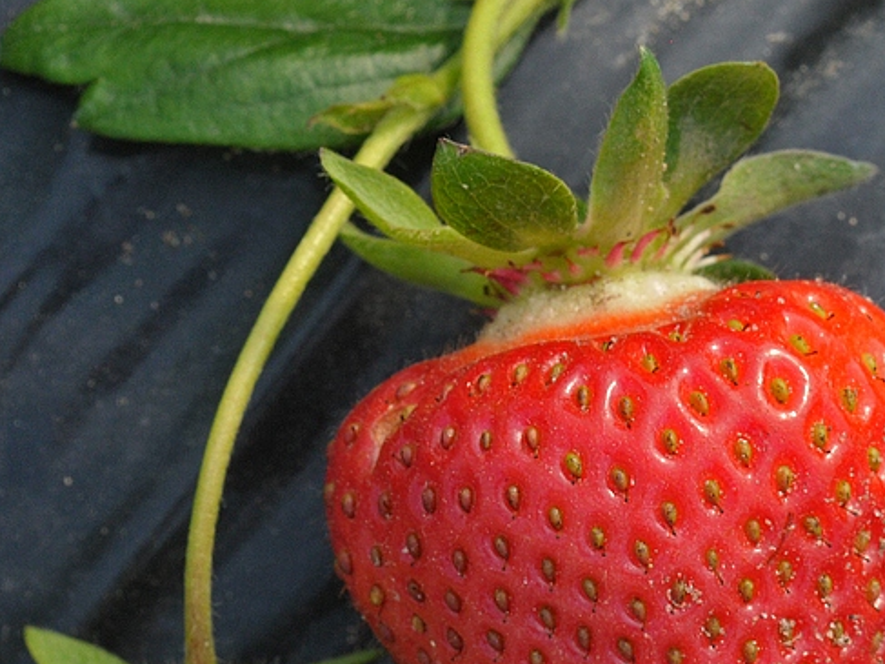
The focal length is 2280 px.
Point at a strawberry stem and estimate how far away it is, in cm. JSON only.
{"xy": [246, 388], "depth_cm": 15.1}
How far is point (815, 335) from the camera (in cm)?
14.1
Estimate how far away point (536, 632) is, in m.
0.142
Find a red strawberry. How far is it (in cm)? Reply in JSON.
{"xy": [653, 519], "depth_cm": 13.8}
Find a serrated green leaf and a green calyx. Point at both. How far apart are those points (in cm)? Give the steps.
Serrated green leaf: at (237, 39), depth ≈ 16.5 cm
Green calyx: at (622, 208), depth ≈ 14.0 cm
Difference across the image ≈ 3.2 cm
Depth difference = 16.5 − 14.0 = 2.5 cm
Straight-line distance = √(difference across the image² + depth difference²) = √(3.2² + 2.5²) = 4.1 cm
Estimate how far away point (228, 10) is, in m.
0.165
